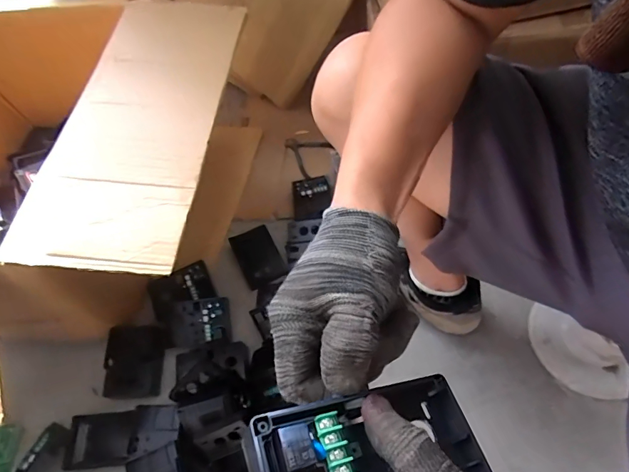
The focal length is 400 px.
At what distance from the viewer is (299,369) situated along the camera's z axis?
0.783ft

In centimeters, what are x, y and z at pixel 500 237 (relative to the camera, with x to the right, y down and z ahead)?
(20.5, 0.1, 44.1)

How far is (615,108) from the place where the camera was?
0.831ft

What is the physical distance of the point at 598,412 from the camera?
639 millimetres

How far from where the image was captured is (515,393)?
67.3 cm

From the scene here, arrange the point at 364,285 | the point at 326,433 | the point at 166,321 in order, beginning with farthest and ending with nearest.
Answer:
the point at 166,321 → the point at 364,285 → the point at 326,433

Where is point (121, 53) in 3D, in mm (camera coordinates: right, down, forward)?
(-324, -308, 676)

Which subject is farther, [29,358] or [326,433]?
[29,358]

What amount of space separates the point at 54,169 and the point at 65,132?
0.06 metres

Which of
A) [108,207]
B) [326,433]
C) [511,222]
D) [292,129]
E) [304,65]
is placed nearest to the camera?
[326,433]

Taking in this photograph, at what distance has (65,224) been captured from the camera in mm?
527

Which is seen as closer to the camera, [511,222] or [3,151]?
[511,222]

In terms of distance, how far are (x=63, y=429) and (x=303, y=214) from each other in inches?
23.63

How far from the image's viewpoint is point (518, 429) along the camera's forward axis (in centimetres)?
64.9

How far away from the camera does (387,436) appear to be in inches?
7.88

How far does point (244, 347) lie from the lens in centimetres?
74.0

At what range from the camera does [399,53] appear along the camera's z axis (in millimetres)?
320

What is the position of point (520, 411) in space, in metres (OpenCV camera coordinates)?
(0.338, 0.289, 0.660)

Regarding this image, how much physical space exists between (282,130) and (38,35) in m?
0.57

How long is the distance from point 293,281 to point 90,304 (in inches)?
24.09

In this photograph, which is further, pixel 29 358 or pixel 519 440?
pixel 29 358

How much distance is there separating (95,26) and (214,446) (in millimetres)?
855

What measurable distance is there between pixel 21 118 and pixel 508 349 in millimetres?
1269
